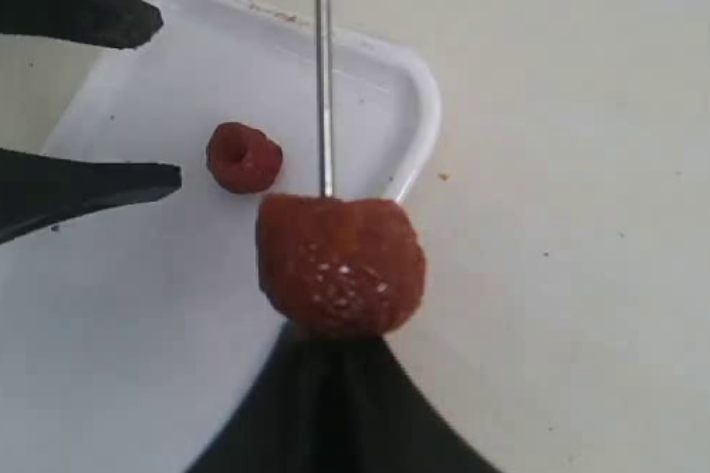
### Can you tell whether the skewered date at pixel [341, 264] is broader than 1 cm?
Yep

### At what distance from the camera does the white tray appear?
Around 29 cm

